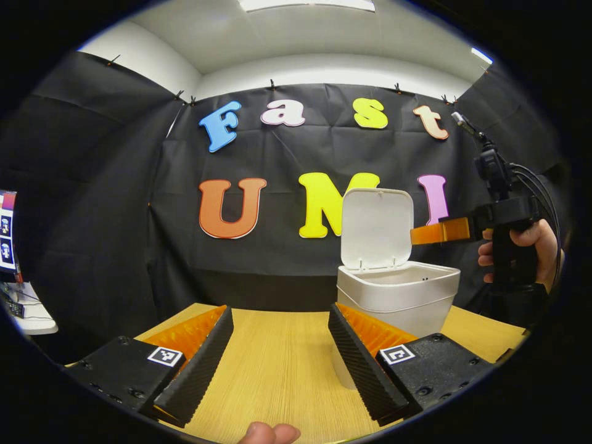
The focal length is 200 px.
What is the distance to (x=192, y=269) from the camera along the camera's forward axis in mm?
722

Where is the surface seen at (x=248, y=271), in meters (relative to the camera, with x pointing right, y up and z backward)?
(-0.185, -0.220, -0.728)

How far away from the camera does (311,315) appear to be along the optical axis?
661 millimetres

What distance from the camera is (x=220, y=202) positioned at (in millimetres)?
786

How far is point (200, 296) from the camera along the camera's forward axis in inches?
27.94

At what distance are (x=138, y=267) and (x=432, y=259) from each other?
128.5 centimetres

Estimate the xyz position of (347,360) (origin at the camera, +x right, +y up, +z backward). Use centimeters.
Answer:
(3.3, -9.5, -8.9)

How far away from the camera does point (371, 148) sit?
2.688ft

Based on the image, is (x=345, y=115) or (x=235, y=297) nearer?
(x=235, y=297)

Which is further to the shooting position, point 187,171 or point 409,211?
point 187,171

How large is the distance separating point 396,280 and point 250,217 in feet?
1.939

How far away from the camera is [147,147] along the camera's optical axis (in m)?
0.667

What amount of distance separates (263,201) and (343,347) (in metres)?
0.727

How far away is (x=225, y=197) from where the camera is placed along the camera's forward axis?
2.617 ft

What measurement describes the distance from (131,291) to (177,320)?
27.7 centimetres

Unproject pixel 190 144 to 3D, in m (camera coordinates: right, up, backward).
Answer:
(-0.530, 0.457, -0.832)

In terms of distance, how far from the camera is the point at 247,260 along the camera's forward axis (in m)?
0.736

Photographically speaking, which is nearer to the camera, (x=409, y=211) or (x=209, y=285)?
(x=409, y=211)

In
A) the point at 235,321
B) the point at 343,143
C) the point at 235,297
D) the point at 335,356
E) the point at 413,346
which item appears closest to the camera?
the point at 413,346

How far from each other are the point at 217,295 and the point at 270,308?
22.4 centimetres

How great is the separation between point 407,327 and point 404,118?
111.8 centimetres

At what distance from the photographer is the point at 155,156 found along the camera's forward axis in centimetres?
72.8

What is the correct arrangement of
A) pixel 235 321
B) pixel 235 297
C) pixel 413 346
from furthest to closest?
1. pixel 235 297
2. pixel 235 321
3. pixel 413 346
